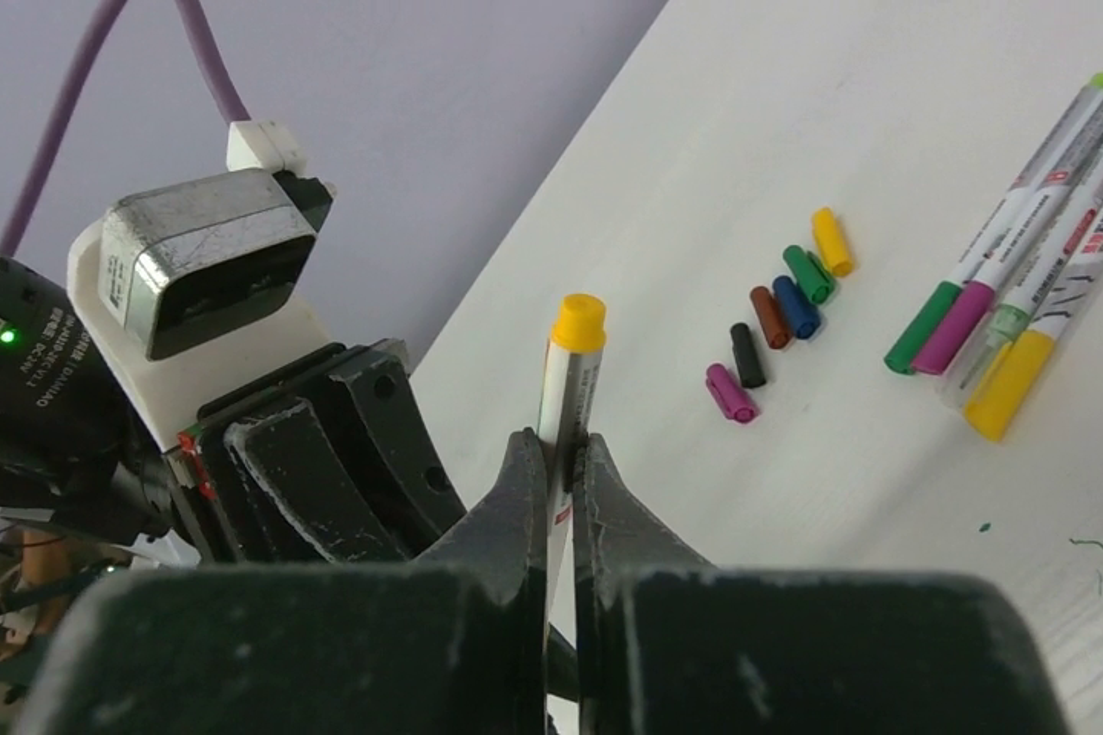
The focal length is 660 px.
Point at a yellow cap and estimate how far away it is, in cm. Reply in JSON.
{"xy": [578, 336], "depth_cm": 13.6}
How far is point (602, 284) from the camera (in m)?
0.514
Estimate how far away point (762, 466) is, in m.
0.318
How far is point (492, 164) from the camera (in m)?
0.727
